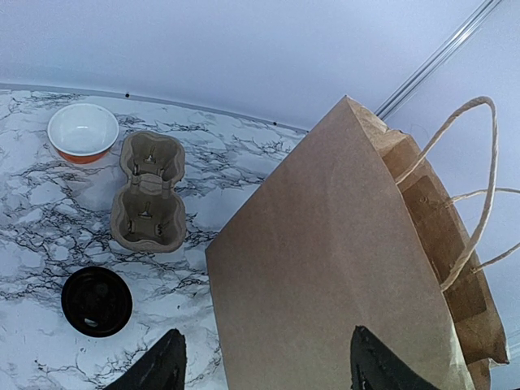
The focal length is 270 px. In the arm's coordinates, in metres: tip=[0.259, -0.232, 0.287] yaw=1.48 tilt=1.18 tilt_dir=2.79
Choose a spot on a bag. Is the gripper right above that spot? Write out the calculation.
Bag: pixel (320, 256)
Going straight down, the gripper lands at: (151, 363)
Offset right in the picture: about 0.078 m
Offset up in the picture: about 0.078 m
Picture right, in the arm's axes = (cos(yaw), sin(yaw)) = (cos(1.48), sin(1.48)) = (0.091, 0.996)
Picture up, in the arm's axes = (-sin(yaw), cos(yaw)) = (-0.996, 0.091)
Move = offset right * picture right + offset up * picture up = 0.078 * (0.091, 0.996) + 0.078 * (-0.996, 0.091) = (-0.071, 0.085) m
Target = tip + move = (0.259, -0.232) + (-0.071, 0.085) = (0.188, -0.147) m
Length of the move = sqrt((-0.071)^2 + 0.085^2) = 0.111 m
Lined up (within 0.02 m)? 0.111 >= 0.02, so no
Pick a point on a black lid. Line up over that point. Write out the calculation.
Black lid: pixel (96, 298)
Going straight down, the gripper lands at: (151, 363)
Offset right in the picture: about -0.083 m
Offset up in the picture: about 0.067 m
Picture right, in the arm's axes = (cos(yaw), sin(yaw)) = (cos(1.48), sin(1.48)) = (0.091, 0.996)
Picture up, in the arm's axes = (-sin(yaw), cos(yaw)) = (-0.996, 0.091)
Move = offset right * picture right + offset up * picture up = -0.083 * (0.091, 0.996) + 0.067 * (-0.996, 0.091) = (-0.074, -0.077) m
Target = tip + move = (0.259, -0.232) + (-0.074, -0.077) = (0.185, -0.309) m
Length of the move = sqrt((-0.074)^2 + (-0.077)^2) = 0.107 m
Already lined up (within 0.02 m)? 0.107 >= 0.02, so no
